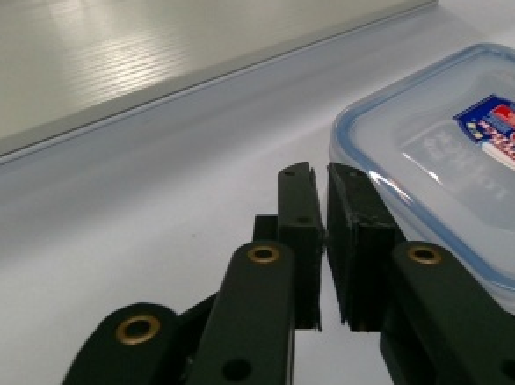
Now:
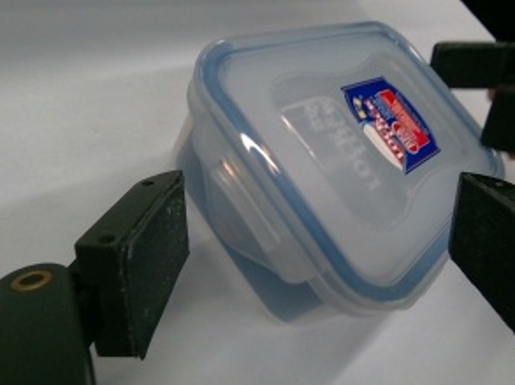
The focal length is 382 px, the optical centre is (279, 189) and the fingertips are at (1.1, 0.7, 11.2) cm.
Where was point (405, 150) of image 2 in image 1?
out of view
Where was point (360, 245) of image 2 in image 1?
[499, 248]
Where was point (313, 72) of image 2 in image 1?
[425, 111]
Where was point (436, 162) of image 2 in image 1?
out of view
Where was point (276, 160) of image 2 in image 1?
[408, 192]
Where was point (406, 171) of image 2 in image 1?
out of view
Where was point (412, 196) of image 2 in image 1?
out of view
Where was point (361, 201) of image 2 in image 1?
[492, 211]
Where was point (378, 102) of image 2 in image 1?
[493, 119]
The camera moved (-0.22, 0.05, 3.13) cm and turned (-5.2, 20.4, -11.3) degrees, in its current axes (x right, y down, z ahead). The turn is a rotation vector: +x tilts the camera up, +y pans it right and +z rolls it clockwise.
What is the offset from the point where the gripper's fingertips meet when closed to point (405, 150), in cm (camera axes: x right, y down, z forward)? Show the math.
In image 1: out of view, so can't triangulate
Depth ≈ 12.4 cm
Right of the camera = (x − centre x) × depth ÷ focal length = (405 − 279) × 12.4 ÷ 382 = 4.1 cm
Down from the camera = (y − centre y) × depth ÷ focal length = (150 − 189) × 12.4 ÷ 382 = -1.3 cm
Offset = (right, down, depth) − fingertips = (4.1, -1.3, 12.4) − (1.1, 0.7, 11.2) = (3.0, -2.0, 1.2) cm
Is that point where the fingertips would close? no
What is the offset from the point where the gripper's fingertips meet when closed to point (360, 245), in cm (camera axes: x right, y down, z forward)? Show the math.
In image 1: (499, 248)
Lens distortion: small
With the camera's turn undone = (499, 248) rotated by (5.2, -20.4, 11.3) degrees = (332, 232)
Parallax in x = 332 − 360 = -28 px
Pixels from centre = 332 − 279 = 53 px
Depth = (focal length × move right − pixels from centre × move ahead) ÷ parallax = (382 × (-0.22) − 53 × 3.13) ÷ (-28) = (-84.04 − 165.89) ÷ (-28) = -249.93 ÷ (-28) = 8.9 cm
Right of the camera = (x − centre x) × depth ÷ focal length = (360 − 279) × 8.9 ÷ 382 = 1.9 cm
Down from the camera = (y − centre y) × depth ÷ focal length = (245 − 189) × 8.9 ÷ 382 = 1.3 cm
Offset = (right, down, depth) − fingertips = (1.9, 1.3, 8.9) − (1.1, 0.7, 11.2) = (0.8, 0.6, -2.3) cm
Is that point where the fingertips would close? yes
